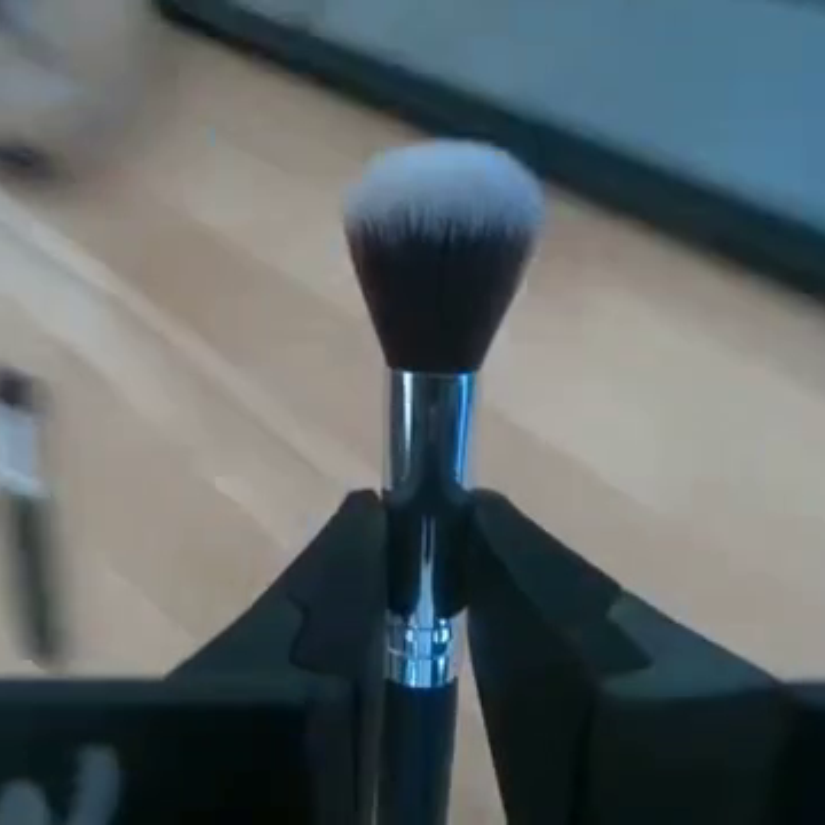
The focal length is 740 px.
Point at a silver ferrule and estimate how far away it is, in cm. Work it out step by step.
Location: (431, 399)
Edge pixels: (419, 686), (432, 375)
Size in the image = sqrt((432 - 419)**2 + (686 - 375)**2) = 311 px
Real size ~ 4.3 cm
Distance from the camera = focal length * real size / size in the image = 740 * 4.3 / 311 = 10.2 cm
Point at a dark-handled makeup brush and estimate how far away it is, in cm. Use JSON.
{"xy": [445, 207], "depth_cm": 8.7}
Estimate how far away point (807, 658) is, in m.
0.24
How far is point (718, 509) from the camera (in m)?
0.27
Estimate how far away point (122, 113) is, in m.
0.40
